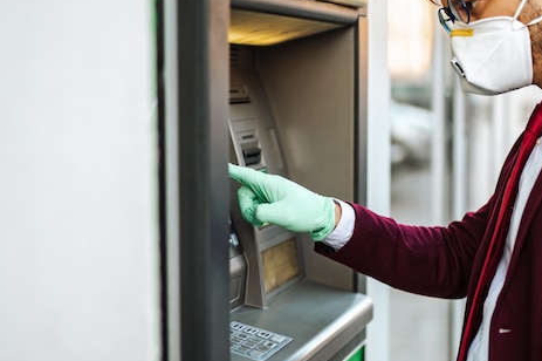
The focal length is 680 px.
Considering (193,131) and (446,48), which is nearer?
(193,131)

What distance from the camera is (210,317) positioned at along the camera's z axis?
4.02 ft

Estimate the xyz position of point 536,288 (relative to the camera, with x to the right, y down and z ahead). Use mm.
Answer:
(505, 206, 1284)

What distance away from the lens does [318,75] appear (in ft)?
5.88

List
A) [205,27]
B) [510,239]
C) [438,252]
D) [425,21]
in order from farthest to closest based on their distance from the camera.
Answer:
[425,21] → [438,252] → [510,239] → [205,27]

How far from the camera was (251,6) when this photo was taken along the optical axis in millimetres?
1271

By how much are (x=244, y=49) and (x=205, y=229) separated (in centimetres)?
74

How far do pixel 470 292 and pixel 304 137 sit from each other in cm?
60

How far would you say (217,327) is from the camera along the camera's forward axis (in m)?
1.24

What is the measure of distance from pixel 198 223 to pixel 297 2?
0.52 metres

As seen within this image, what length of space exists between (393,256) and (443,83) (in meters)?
2.76

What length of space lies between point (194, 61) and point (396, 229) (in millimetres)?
772

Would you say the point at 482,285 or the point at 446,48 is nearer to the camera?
the point at 482,285

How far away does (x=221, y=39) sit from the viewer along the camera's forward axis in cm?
118

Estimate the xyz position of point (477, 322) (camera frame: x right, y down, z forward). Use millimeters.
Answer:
(454, 314, 1496)

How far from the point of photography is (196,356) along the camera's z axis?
124cm

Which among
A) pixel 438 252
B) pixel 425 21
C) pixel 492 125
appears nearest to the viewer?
pixel 438 252

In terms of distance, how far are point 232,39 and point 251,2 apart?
1.14ft

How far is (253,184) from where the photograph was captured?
1.55 meters

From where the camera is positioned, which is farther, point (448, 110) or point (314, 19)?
point (448, 110)

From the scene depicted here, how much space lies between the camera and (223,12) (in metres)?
1.18

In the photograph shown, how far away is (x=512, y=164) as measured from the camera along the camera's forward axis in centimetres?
156

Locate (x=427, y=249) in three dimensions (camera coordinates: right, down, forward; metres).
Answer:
(0.40, 0.17, 1.72)
